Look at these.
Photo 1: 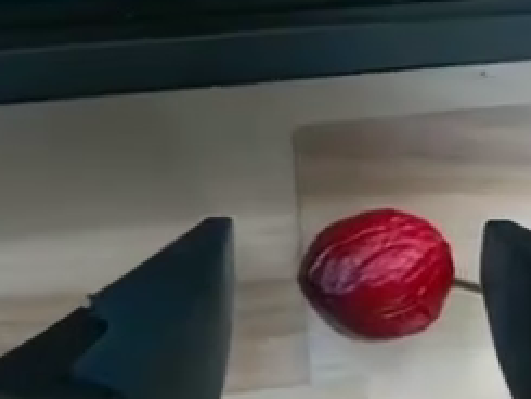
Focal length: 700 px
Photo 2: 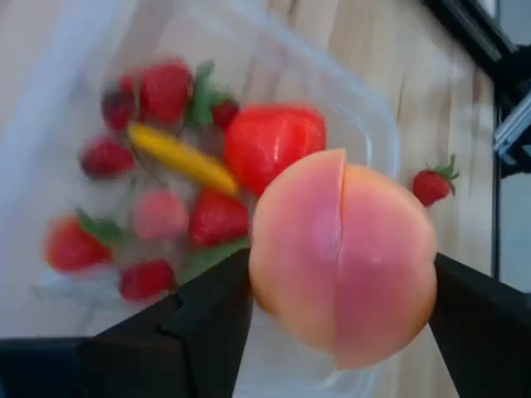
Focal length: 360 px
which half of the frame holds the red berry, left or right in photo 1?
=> Right
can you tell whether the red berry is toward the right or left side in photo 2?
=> Left
